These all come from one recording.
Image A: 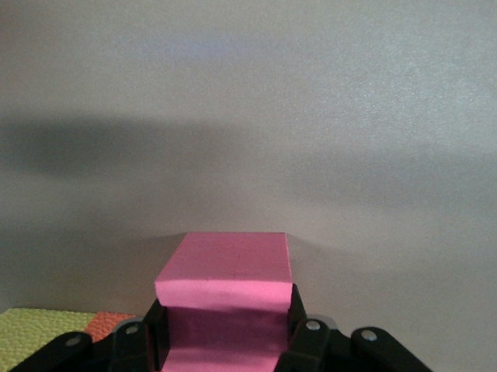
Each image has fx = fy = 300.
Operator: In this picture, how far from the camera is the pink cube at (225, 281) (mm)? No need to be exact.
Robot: 123
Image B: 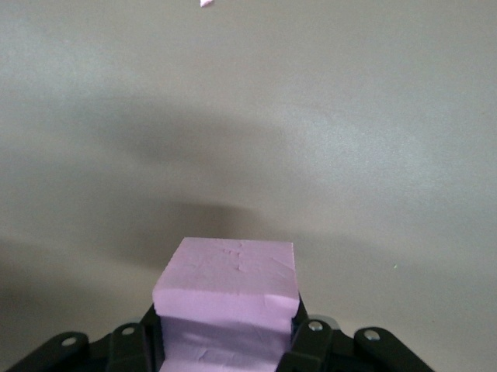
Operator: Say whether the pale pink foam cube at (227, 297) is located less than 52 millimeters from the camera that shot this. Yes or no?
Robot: No.
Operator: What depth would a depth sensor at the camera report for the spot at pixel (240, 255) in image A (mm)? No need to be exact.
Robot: 148
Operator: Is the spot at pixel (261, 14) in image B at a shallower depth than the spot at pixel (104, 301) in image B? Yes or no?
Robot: Yes.
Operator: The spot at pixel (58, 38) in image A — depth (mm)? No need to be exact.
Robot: 159
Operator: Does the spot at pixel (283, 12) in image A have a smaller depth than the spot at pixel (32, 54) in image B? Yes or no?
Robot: Yes.
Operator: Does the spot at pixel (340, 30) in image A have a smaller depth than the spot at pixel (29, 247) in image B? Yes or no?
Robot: Yes.
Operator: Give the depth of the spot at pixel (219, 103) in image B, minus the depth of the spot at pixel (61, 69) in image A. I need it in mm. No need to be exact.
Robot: 81
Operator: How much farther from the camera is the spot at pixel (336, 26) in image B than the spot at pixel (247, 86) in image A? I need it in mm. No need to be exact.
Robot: 67
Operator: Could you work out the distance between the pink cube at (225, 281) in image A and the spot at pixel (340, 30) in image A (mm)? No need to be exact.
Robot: 137
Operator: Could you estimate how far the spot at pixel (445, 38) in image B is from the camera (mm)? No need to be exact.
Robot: 227
